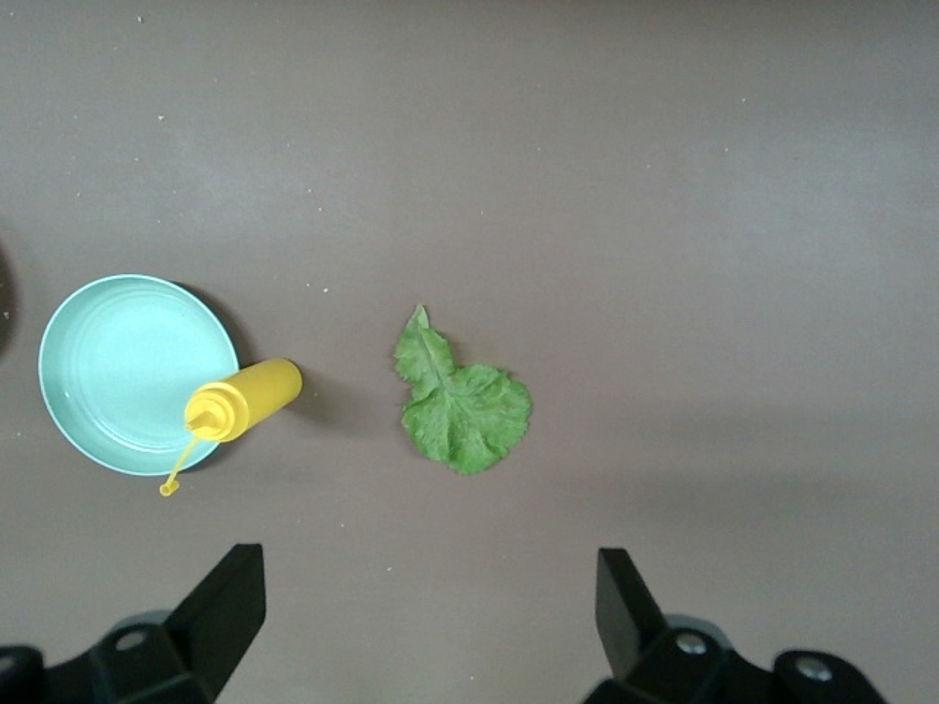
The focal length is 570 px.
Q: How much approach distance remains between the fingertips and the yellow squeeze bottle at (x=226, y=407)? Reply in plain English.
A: The axial distance from the jaws to the yellow squeeze bottle at (x=226, y=407) is 26 cm.
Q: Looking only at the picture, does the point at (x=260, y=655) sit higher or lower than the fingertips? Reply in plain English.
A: The point at (x=260, y=655) is lower in the picture.
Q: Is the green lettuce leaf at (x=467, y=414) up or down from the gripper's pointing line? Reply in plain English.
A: To aim directly at the green lettuce leaf at (x=467, y=414), the end effector must shift, in its own frame, down.
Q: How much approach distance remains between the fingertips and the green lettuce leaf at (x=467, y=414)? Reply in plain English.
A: The axial distance from the jaws to the green lettuce leaf at (x=467, y=414) is 39 cm.
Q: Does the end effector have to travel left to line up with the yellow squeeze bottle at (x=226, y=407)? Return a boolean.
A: True
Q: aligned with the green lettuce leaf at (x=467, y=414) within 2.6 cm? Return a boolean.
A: False
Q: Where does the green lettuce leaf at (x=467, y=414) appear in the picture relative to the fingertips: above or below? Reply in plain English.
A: In the picture, the green lettuce leaf at (x=467, y=414) is above the fingertips.
